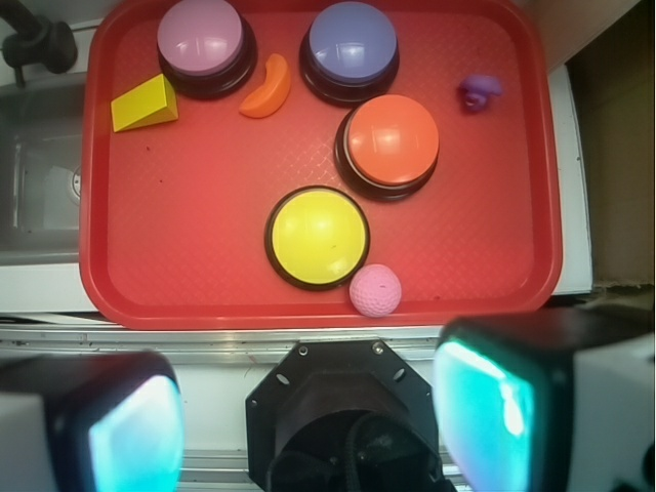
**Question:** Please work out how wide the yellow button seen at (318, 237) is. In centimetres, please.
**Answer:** Around 8 cm across.

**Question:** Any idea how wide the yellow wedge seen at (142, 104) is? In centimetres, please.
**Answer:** roughly 3 cm

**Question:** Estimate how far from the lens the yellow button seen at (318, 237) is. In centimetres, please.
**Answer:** Estimated at 26 cm.

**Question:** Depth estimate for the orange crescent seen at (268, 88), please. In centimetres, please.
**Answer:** 28 cm or so.

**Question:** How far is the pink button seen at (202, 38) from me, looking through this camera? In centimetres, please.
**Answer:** That's 26 cm.

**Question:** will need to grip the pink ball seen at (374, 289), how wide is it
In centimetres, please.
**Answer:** About 4 cm.

